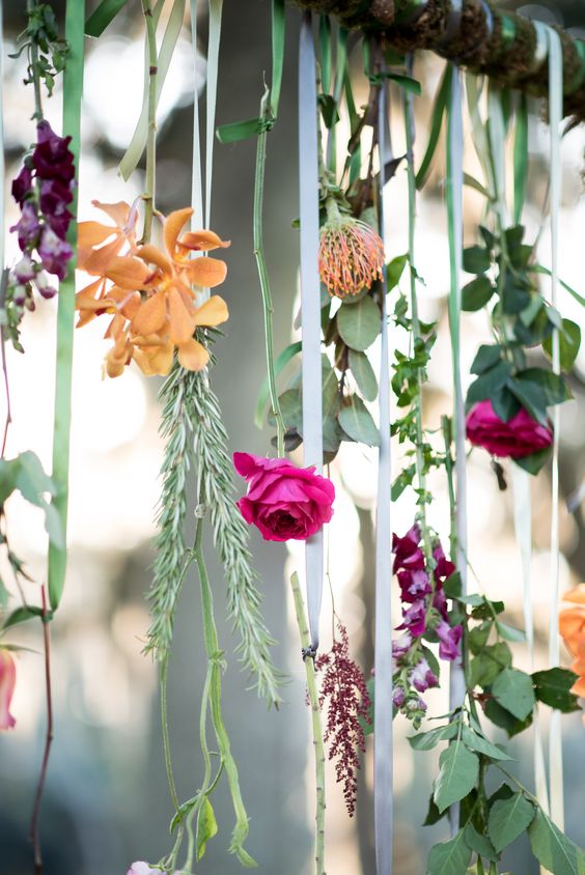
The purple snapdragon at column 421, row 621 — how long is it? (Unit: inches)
6 inches
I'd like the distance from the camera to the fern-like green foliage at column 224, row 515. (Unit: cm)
87 centimetres
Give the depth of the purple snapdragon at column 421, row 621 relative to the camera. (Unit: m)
1.00 metres
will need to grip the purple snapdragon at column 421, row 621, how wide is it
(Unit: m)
0.05 metres
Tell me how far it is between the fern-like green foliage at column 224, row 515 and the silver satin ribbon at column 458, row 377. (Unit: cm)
26 centimetres
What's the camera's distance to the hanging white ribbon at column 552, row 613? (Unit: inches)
41 inches
